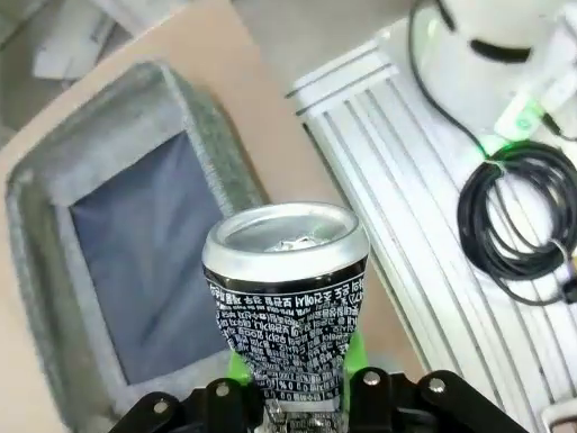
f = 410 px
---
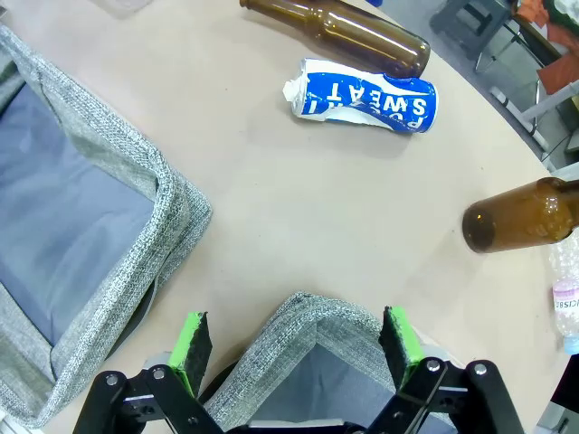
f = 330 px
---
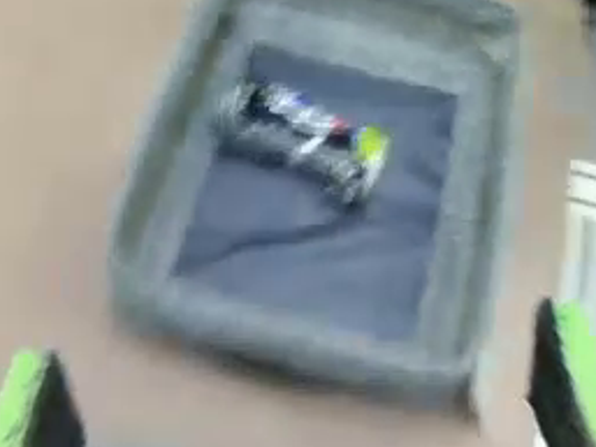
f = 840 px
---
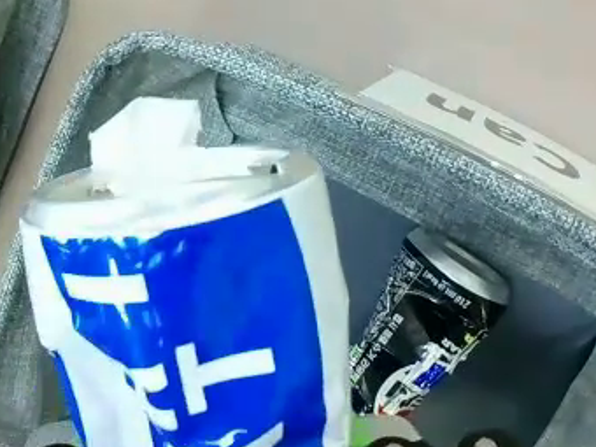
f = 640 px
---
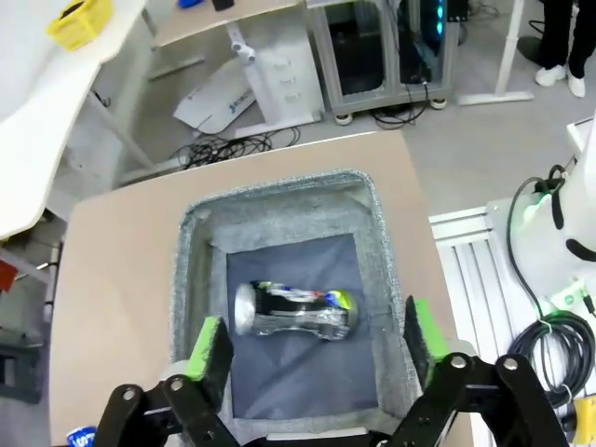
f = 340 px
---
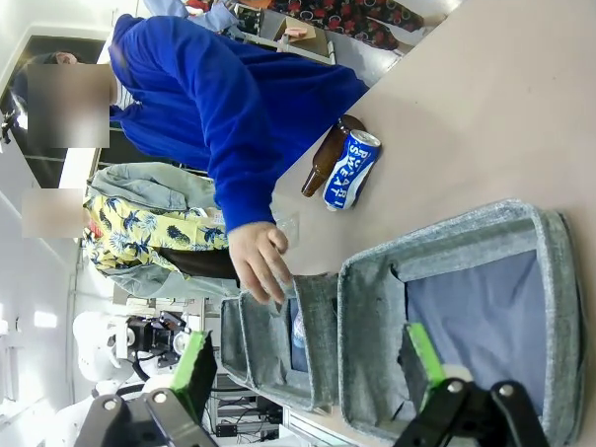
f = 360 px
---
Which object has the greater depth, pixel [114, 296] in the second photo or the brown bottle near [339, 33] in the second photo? the brown bottle near [339, 33] in the second photo
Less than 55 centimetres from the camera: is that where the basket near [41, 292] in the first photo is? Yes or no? yes
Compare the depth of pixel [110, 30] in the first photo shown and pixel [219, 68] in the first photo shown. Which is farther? pixel [110, 30] in the first photo shown
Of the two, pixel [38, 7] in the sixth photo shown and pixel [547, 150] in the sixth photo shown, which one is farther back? pixel [38, 7] in the sixth photo shown
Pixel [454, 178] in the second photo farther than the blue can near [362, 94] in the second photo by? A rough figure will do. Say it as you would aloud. six centimetres
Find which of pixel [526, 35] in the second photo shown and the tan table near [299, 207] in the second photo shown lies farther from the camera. pixel [526, 35] in the second photo shown
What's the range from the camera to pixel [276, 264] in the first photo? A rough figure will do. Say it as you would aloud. ten centimetres
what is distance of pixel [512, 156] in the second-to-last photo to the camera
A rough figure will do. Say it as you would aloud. one hundred thirty-four centimetres
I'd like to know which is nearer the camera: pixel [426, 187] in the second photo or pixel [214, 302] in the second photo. pixel [214, 302] in the second photo
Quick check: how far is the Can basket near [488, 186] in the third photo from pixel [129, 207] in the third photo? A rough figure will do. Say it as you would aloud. twenty-four centimetres
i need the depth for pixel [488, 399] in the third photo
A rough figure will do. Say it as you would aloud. fifty-three centimetres
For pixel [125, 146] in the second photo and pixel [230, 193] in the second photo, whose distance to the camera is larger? pixel [230, 193] in the second photo
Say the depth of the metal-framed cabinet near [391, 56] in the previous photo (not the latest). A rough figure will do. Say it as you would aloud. one hundred twenty-six centimetres
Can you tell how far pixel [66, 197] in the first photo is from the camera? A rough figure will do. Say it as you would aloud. forty centimetres
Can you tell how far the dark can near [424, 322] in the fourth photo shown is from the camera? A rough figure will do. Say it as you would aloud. twenty-five centimetres
